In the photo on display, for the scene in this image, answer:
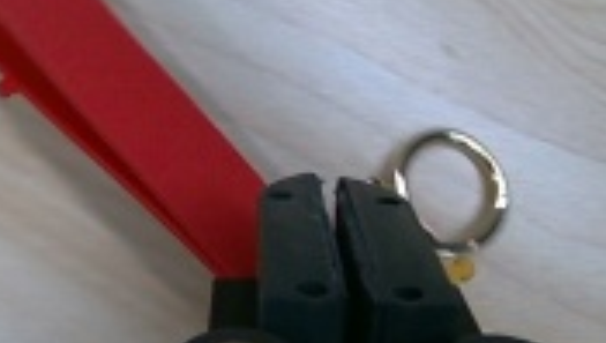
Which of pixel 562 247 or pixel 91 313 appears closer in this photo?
pixel 91 313

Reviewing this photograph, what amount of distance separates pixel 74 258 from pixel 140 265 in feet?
0.037

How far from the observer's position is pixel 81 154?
0.129 meters

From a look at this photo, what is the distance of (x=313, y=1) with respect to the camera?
14.1cm

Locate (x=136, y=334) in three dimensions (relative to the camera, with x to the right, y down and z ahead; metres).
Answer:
(-0.029, 0.029, 0.129)

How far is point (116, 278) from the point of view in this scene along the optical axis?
0.424 feet

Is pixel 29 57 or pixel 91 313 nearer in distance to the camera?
pixel 29 57

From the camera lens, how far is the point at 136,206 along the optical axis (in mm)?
131

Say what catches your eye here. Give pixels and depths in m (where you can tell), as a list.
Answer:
- red strap [67, 60]: 0.102 m
- silver ring [448, 185]

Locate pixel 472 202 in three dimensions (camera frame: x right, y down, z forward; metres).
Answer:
(0.032, 0.006, 0.145)

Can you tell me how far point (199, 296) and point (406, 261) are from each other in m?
0.056

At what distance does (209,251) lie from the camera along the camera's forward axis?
0.337 feet

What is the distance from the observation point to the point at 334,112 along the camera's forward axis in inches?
5.53

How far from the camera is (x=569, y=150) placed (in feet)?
0.495

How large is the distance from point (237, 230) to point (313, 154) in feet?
0.118

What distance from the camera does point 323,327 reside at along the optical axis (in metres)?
0.077

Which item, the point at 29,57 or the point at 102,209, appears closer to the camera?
the point at 29,57

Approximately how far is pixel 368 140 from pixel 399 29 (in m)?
0.022
